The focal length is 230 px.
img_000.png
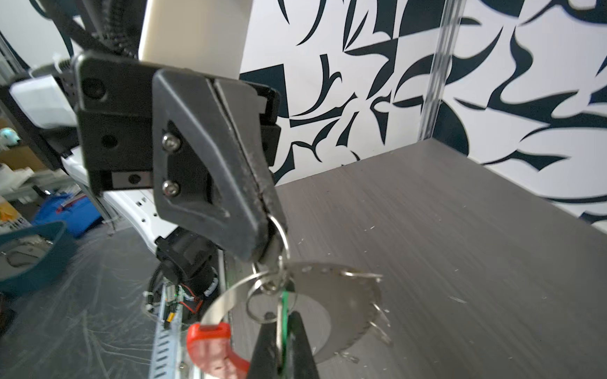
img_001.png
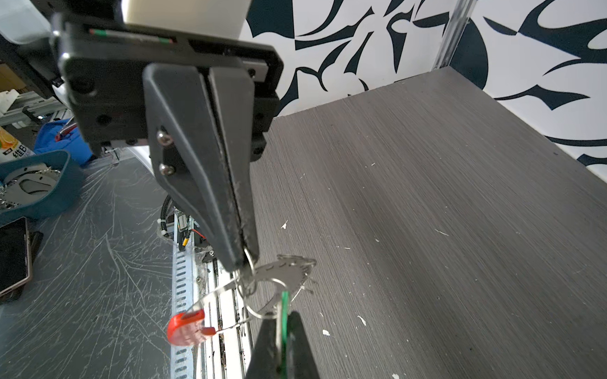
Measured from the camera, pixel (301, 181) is 540 mm away.
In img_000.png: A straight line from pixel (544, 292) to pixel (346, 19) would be 644 mm long.
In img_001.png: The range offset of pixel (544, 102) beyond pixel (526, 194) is 94 mm.
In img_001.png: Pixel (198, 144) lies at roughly 87 mm from the camera.
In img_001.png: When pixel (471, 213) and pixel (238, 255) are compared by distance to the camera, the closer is pixel (238, 255).
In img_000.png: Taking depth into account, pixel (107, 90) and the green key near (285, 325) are 108 mm apart.
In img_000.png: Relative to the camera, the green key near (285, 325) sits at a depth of 82 mm.
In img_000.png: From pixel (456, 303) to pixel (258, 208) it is 459 mm.
